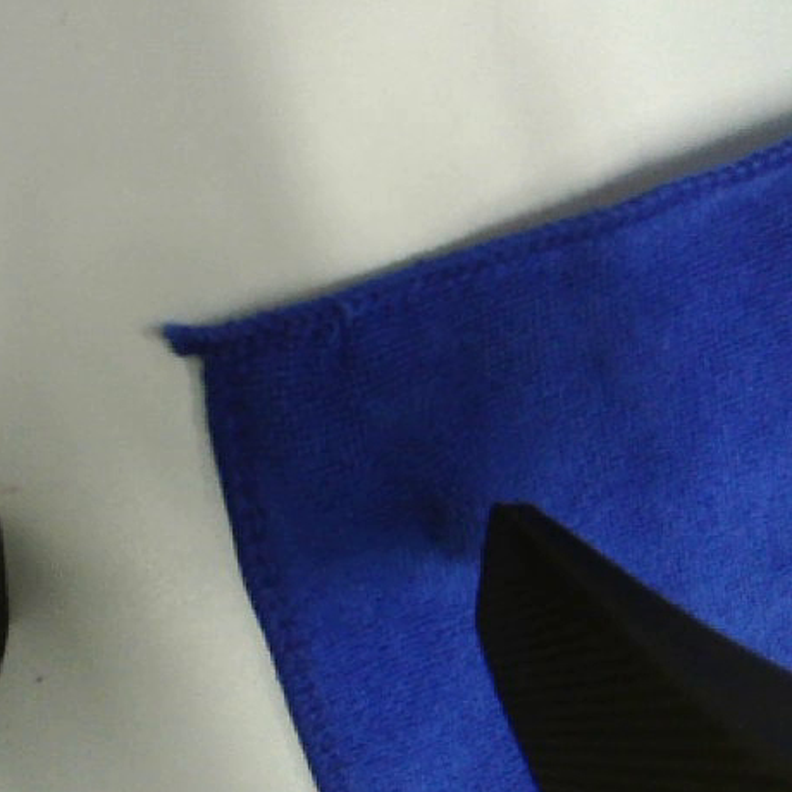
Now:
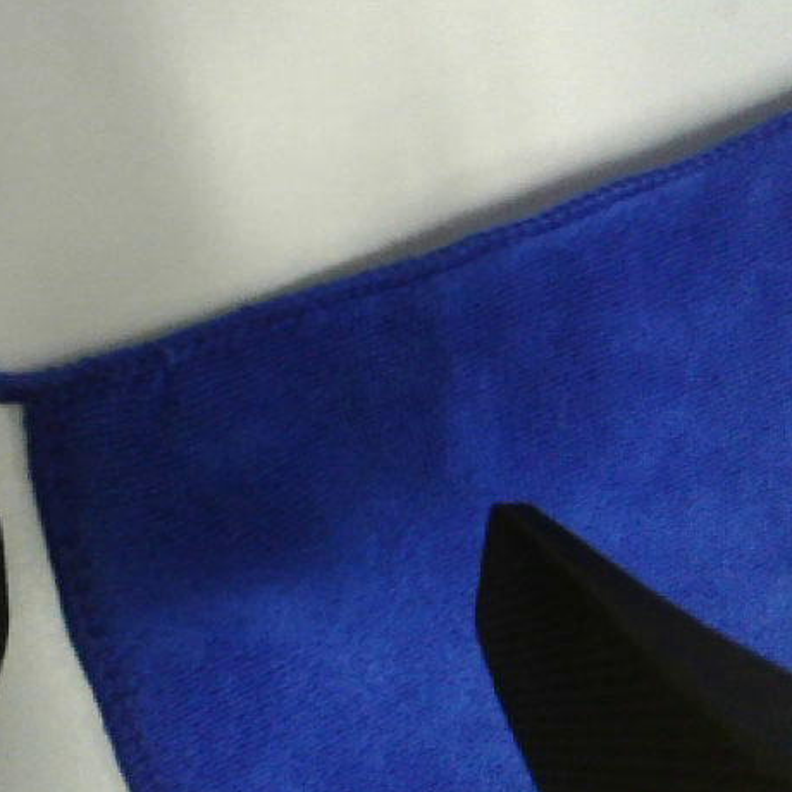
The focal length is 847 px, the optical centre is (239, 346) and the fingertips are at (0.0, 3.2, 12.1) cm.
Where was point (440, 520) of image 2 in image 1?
[617, 486]
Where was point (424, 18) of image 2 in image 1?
out of view
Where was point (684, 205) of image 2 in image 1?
out of view
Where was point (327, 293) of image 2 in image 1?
[506, 247]
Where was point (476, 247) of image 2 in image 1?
[667, 197]
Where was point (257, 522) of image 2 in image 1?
[432, 479]
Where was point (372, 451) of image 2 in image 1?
[548, 413]
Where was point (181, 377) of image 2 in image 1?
[358, 332]
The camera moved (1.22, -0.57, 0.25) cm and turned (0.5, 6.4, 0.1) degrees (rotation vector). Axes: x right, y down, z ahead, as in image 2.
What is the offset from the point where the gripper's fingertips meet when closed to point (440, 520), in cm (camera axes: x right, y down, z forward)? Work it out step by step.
In image 1: (617, 486)
Lens distortion: small
Without the rotation = (617, 486) rotated by (-0.5, -6.4, -0.1) degrees = (509, 487)
Shift in x = 509 - 440 = 69 px
Pixels from centre = 509 - 239 = 270 px
Depth = (focal length × move right - pixels from centre × move ahead) / shift = (847 × 1.22 - 270 × 0.25) / 69 = (1033.34 - 67.5) / 69 = 965.84 / 69 = 14.0 cm
Right of the camera = (x - centre x) × depth / focal length = (440 - 239) × 14.0 / 847 = 3.3 cm
Down from the camera = (y - centre y) × depth / focal length = (520 - 346) × 14.0 / 847 = 2.9 cm
Offset = (right, down, depth) - fingertips = (3.3, 2.9, 14.0) - (0.0, 3.2, 12.1) = (3.3, -0.3, 1.9) cm
If I closed now, would that point be between the fingertips? no
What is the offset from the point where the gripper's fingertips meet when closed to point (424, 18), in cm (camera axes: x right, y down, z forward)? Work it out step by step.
In image 1: out of view, so can't triangulate
Estimated depth ≈ 12.8 cm
Right of the camera = (x - centre x) × depth / focal length = (424 - 239) × 12.8 / 847 = 2.8 cm
Down from the camera = (y - centre y) × depth / focal length = (18 - 346) × 12.8 / 847 = -5.0 cm
Offset = (right, down, depth) - fingertips = (2.8, -5.0, 12.8) - (0.0, 3.2, 12.1) = (2.8, -8.2, 0.7) cm
If I closed now, would that point be between the fingertips? no
